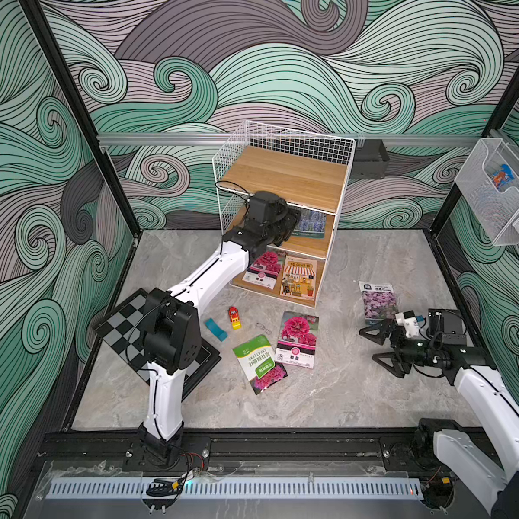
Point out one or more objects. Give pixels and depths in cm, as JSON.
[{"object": "green white seed bag", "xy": [256, 357], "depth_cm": 90.5}, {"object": "blue red item in bin", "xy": [503, 175], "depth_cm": 84.6}, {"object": "black base rail", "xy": [67, 450], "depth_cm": 76.0}, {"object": "teal toy block", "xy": [209, 322], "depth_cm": 96.8}, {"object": "red yellow toy car", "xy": [233, 312], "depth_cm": 97.7}, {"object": "black box on rail", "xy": [372, 159], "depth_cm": 97.3}]
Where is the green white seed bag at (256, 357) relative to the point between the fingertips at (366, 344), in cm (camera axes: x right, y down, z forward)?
-28.7, 6.4, 10.1
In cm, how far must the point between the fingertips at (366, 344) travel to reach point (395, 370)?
9.0
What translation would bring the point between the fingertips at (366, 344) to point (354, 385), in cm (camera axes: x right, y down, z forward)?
-1.7, 12.7, 5.6
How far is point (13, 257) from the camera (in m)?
0.685
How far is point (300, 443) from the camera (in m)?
0.772
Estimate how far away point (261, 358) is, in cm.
90.0
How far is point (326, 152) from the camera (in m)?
0.818
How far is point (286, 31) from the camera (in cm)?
76.9
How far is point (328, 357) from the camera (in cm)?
90.9
